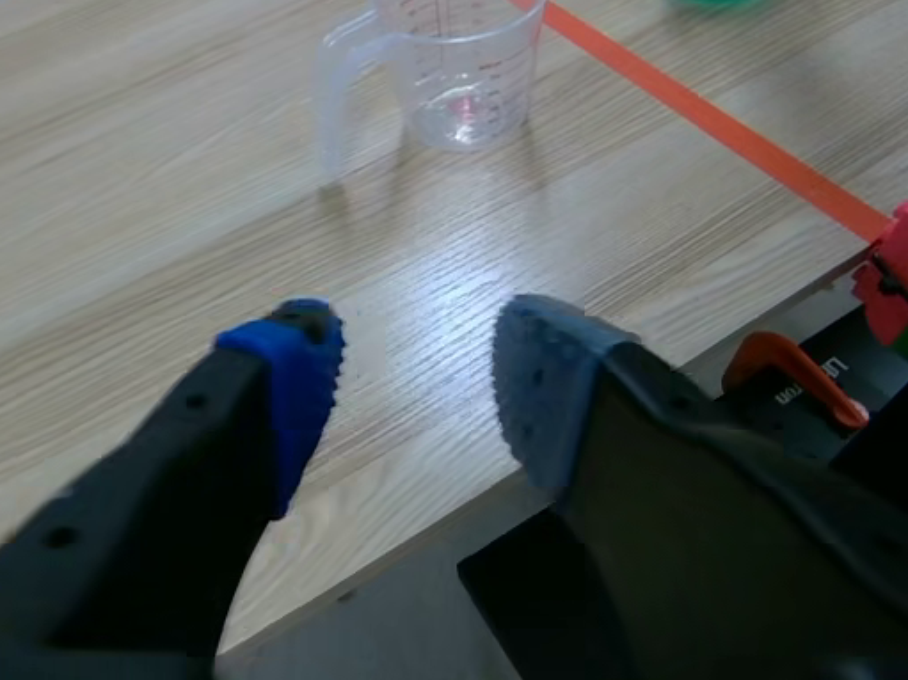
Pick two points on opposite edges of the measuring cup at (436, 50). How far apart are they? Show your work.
Actual size ≈ 11.1 cm
Endpoints: (319, 73), (537, 32)
Size in pixels = √((537 − 319)² + (73 − 32)²) = 222 px
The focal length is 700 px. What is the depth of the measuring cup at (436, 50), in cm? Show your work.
Depth = focal length × actual size ÷ size in pixels = 700 × 11.1 ÷ 222 = 35.0 cm
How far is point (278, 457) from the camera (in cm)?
12.1
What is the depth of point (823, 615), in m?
0.070
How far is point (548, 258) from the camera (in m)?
0.353
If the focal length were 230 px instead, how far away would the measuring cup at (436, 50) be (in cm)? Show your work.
Depth = focal length × actual size ÷ size in pixels = 230 × 11.1 ÷ 222 = 11.5 cm
